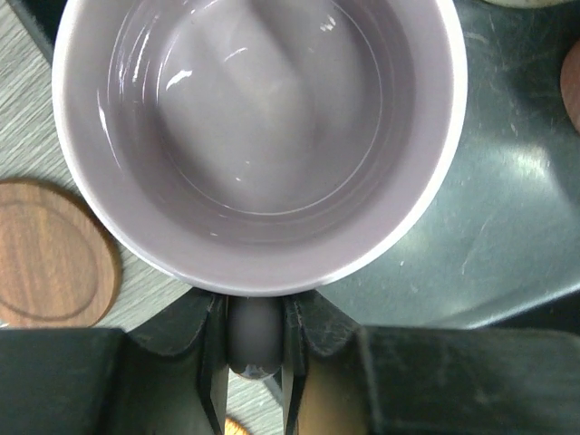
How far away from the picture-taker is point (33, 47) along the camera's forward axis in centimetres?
16.4

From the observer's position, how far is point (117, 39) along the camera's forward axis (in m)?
0.10

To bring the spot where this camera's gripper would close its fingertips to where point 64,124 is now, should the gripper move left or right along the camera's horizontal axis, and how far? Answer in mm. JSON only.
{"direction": "left", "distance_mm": 39}

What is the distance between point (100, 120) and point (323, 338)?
0.08m

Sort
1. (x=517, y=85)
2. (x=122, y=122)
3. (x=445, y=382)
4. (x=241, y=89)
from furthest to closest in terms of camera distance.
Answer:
(x=517, y=85), (x=241, y=89), (x=122, y=122), (x=445, y=382)

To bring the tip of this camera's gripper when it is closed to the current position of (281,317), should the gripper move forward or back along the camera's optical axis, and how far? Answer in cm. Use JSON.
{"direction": "back", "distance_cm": 3.2}

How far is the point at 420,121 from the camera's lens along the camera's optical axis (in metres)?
0.10

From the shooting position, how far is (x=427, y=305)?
202mm

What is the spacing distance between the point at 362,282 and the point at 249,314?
97 millimetres

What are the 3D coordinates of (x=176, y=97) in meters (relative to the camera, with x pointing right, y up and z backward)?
(-0.041, 0.043, -0.137)

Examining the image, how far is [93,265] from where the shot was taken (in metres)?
0.19

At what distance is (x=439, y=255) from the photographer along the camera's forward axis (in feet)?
0.63

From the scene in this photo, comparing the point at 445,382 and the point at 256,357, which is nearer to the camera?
the point at 445,382

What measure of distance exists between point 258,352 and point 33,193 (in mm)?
143

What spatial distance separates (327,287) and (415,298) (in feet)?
0.14

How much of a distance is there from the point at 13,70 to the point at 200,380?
0.17 metres

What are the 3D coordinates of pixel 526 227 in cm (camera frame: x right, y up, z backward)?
(10.8, -0.5, -18.7)

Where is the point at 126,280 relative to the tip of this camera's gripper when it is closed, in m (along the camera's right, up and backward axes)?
(-0.073, -0.015, -0.053)

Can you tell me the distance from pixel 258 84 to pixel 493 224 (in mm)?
125

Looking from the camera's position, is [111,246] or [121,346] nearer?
[121,346]

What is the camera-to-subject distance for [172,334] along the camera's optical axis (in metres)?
0.07

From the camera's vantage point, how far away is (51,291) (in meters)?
0.20

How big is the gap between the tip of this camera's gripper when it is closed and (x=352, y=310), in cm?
7.7

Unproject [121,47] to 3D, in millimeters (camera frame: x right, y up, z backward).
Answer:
(-47, 47, -106)

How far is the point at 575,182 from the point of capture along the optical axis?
18.0cm

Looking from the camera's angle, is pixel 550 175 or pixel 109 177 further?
pixel 550 175

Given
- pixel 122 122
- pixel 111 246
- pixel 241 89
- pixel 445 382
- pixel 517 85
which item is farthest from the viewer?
pixel 111 246
